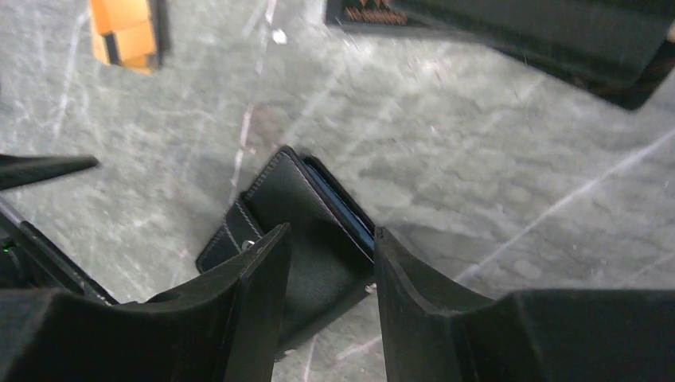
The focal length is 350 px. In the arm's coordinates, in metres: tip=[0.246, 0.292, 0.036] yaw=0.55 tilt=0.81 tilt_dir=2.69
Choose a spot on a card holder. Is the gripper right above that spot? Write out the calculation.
Card holder: at (296, 195)
Where the gripper would land: (341, 226)
Gap right in the picture ≈ -0.025 m
Gap up in the picture ≈ 0.012 m
Picture right, in the arm's axes = (cos(yaw), sin(yaw)) = (cos(0.55), sin(0.55)) = (0.853, 0.523)
Picture up, in the arm's axes = (-sin(yaw), cos(yaw)) = (-0.523, 0.853)
Move = gap right × picture right + gap up × picture up = -0.025 × (0.853, 0.523) + 0.012 × (-0.523, 0.853) = (-0.028, -0.003) m
Goal = tip + move = (0.246, 0.292) + (-0.028, -0.003) = (0.218, 0.289) m
Distance to move = √((-0.028)² + (-0.003)²) = 0.028 m
Lined up (within 0.02 m)? 0.028 ≥ 0.02, so no
